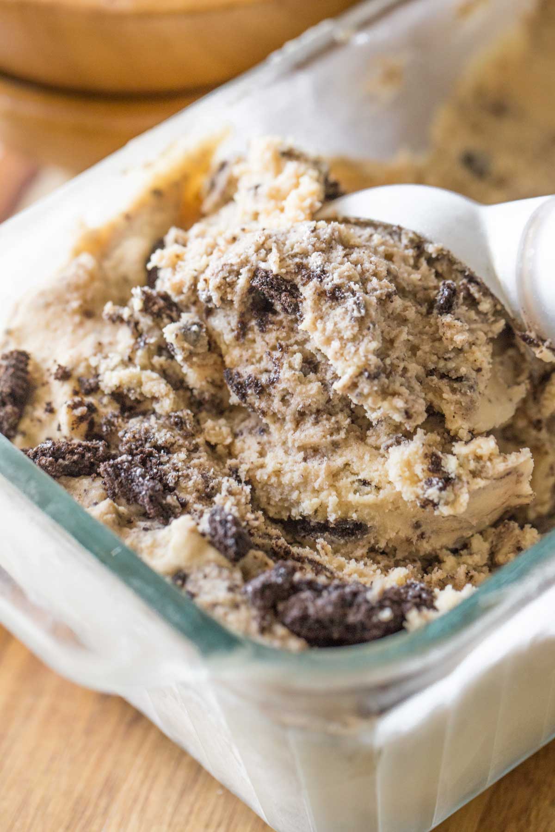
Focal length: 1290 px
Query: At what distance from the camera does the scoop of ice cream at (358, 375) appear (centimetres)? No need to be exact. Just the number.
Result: 19
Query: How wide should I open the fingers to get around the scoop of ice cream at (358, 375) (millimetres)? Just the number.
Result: 64
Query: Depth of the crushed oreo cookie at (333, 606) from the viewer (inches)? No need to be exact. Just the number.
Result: 7
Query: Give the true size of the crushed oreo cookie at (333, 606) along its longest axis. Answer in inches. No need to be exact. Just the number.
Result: 1
